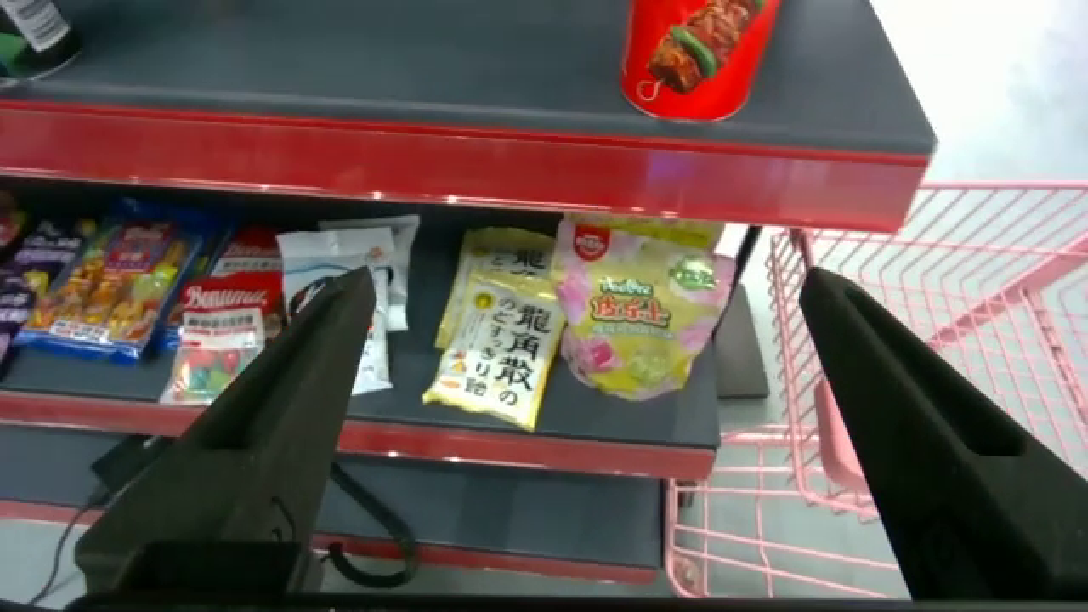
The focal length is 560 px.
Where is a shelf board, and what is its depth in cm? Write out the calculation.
Pixel: (311, 101)
Edge pixels: (56, 74), (924, 117)
Size in the image = √((924 − 56)² + (117 − 74)²) = 869 px
Actual size ≈ 51.4 cm
Distance = focal length × actual size / size in the image = 560 × 51.4 / 869 = 33.1 cm
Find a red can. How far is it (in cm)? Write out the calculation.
Pixel: (697, 39)
Edge pixels: (624, 60), (759, 60)
Size in the image = 759 − 624 = 135 px
Actual size ≈ 7.1 cm
Distance = focal length × actual size / size in the image = 560 × 7.1 / 135 = 29.5 cm
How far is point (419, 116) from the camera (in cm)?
32.9
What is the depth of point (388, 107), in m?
0.33
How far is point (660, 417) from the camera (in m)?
0.61
